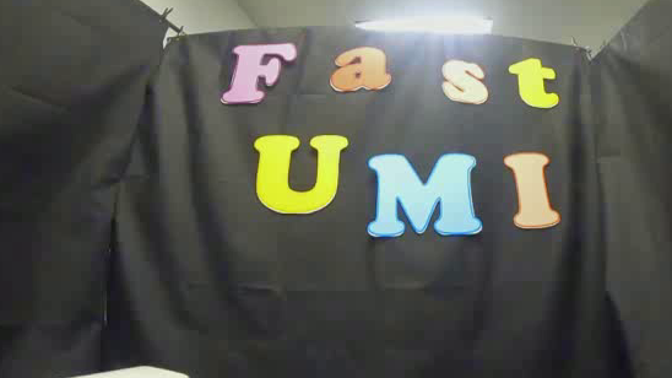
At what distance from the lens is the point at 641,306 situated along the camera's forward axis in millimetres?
774

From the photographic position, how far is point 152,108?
4.777 ft

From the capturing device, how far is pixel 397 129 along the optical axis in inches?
53.58

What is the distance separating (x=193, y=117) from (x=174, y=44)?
21.47 inches

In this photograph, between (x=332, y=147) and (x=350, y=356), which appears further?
(x=332, y=147)

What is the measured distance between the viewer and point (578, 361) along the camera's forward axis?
0.94m

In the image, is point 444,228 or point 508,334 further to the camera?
point 444,228

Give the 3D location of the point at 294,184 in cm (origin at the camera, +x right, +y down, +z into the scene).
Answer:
(-13.6, -1.8, 131.8)

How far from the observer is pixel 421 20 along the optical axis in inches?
118.84

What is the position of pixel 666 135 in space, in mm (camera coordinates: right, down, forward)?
(880, -201, 817)

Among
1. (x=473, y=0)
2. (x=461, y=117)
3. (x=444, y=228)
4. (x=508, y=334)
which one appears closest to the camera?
(x=508, y=334)

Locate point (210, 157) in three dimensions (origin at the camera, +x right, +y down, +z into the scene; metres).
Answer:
(-0.441, -0.130, 1.355)

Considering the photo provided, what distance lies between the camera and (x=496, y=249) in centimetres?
111.8

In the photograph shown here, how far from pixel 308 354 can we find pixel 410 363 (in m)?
0.29

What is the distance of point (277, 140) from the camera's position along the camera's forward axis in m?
1.41

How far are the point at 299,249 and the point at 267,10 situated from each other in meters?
2.91

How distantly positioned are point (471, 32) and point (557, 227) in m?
1.04

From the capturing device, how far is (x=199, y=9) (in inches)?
97.70

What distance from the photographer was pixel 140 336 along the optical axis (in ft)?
3.52

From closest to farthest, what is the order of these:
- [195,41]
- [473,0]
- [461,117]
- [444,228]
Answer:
[444,228], [461,117], [195,41], [473,0]

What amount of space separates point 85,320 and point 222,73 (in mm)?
1179

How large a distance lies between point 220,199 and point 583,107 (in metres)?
1.36
